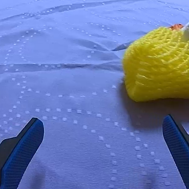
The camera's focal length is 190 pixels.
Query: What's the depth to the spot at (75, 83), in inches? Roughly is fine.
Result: about 7 in
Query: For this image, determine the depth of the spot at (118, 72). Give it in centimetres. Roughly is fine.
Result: about 20 cm
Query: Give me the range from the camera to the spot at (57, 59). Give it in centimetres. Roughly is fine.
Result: about 21 cm
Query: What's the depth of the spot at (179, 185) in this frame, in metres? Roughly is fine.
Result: about 0.12 m
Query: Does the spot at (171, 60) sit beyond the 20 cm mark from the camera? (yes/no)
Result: no
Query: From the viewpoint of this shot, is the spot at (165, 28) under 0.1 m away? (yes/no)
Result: no
